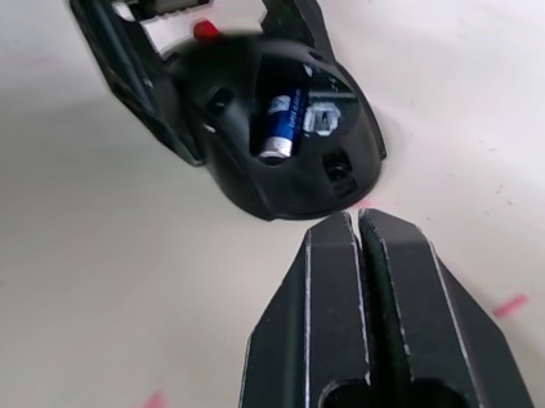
Q: Give the depth of the point at (361, 309) relative to the camera.
A: 6.5 cm.
Q: Can you tell how far the point at (146, 107) is from the camera?
A: 17.5 cm.
Q: How far off is the point at (425, 305) from whoever took this picture?
A: 6.5 cm.
Q: Give me the direct distance from the point at (357, 185) to the point at (438, 274).
A: 9.6 cm.
Q: Along the viewing direction, how far away is the point at (296, 34)?
A: 19.8 cm.
Q: Can you tell if the point at (402, 143) is closer to the camera than the point at (438, 274)?
A: No.
Q: Distance of the point at (357, 185) from the lens?
A: 16.5 cm.
Q: Could you work out the distance between the point at (361, 309) and the point at (146, 107)?
A: 13.1 cm.
